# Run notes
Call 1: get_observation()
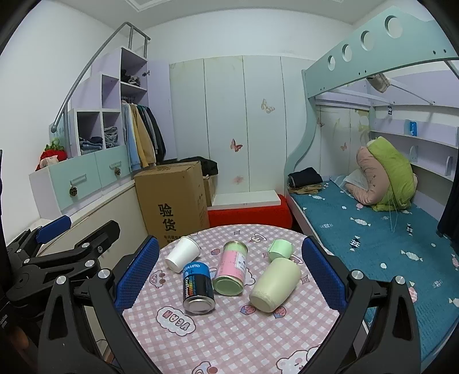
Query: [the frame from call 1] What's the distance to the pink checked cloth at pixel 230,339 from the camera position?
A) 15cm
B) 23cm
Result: B
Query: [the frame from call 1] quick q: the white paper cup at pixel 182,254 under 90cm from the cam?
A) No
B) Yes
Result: B
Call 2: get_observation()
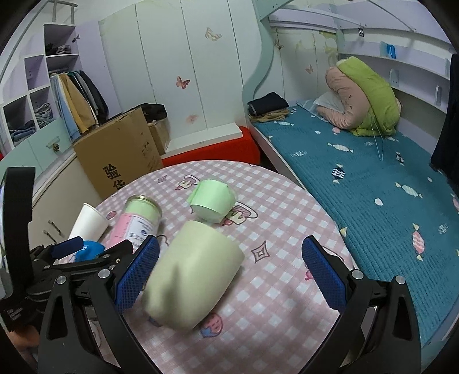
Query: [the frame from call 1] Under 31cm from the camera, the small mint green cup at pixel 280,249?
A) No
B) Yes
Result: A
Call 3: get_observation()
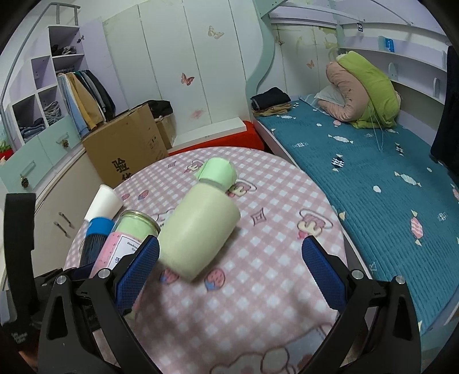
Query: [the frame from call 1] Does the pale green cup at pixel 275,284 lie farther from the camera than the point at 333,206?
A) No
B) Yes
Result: A
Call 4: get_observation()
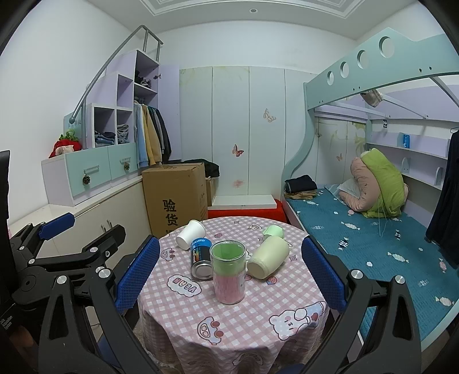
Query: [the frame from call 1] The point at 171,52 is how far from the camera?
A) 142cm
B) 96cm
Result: A
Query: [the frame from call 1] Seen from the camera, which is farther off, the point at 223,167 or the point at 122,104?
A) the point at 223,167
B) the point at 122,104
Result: A
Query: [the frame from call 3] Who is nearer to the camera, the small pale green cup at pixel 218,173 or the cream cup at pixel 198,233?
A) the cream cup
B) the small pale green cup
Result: A
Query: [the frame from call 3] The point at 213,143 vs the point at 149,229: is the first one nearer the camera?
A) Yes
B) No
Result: B
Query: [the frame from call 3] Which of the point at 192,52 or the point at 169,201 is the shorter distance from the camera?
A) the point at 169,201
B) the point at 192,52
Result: A
